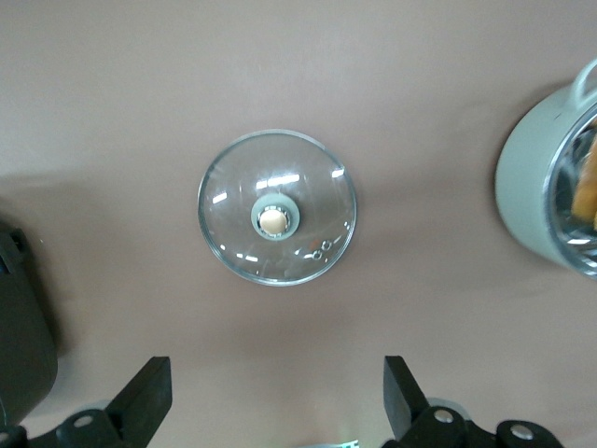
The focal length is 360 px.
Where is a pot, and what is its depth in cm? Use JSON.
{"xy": [532, 196], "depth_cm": 42.5}
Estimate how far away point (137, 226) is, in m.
0.56
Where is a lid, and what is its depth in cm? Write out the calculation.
Location: (234, 206)
Edge pixels: (221, 152), (333, 264)
Span in the image = √((333 - 221)² + (264 - 152)²) = 158 px
Physical span ≈ 23.8 cm
Depth = focal length · physical span / span in the image = 360 · 23.8 / 158 = 54.2 cm
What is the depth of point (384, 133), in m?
0.51
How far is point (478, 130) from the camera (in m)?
0.51
